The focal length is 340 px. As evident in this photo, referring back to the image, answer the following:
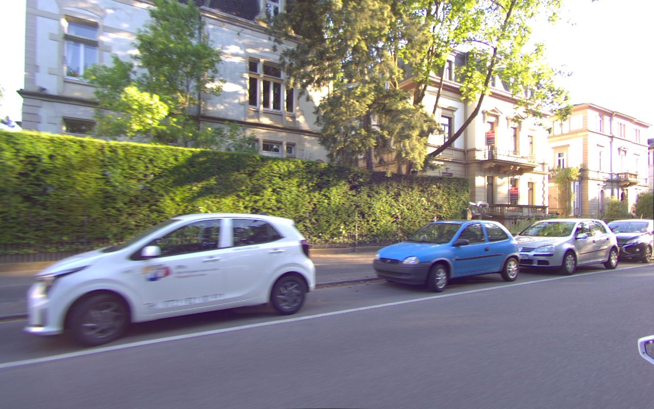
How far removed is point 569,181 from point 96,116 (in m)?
39.8

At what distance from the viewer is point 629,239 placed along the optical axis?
1170 centimetres

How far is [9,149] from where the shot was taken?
314 inches

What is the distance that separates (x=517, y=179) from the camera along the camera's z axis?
27149 mm

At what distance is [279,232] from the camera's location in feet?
16.8

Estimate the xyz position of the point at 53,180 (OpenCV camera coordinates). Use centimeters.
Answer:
(-690, -64, 838)

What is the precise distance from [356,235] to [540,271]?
6.33 meters

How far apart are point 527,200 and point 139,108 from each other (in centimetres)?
3079

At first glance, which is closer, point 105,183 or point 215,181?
point 105,183

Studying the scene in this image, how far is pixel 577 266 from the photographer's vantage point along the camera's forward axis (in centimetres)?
914

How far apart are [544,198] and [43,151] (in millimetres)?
34682

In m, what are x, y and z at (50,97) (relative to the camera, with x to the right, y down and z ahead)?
(-10.79, -4.06, 12.97)

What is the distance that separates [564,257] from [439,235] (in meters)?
4.54

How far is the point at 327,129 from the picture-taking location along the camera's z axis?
12938 millimetres

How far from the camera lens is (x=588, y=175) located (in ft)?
114

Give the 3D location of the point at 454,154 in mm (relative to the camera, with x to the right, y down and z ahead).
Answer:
(9050, -3606, 24258)

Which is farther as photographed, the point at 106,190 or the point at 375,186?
the point at 375,186

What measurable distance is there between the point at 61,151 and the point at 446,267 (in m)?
9.61

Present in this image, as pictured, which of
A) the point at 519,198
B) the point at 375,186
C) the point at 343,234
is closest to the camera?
the point at 343,234

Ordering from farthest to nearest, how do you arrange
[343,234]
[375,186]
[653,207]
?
1. [653,207]
2. [375,186]
3. [343,234]

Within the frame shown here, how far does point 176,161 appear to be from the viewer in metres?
9.70

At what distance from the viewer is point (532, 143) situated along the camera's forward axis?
97.7 feet
